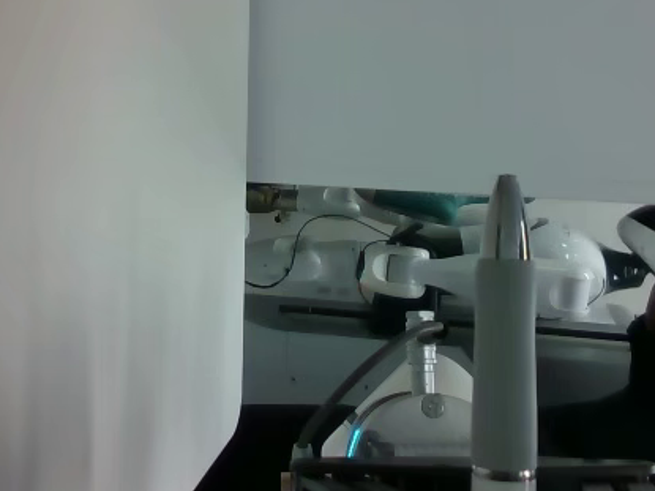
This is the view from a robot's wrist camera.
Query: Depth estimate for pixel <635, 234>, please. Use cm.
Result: 208.4 cm
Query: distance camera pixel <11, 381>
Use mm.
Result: 391 mm
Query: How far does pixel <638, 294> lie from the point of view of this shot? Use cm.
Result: 213.5 cm
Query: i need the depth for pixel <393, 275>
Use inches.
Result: 74.3 in
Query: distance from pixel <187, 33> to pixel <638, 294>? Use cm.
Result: 174.1 cm
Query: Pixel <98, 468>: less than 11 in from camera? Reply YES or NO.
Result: NO
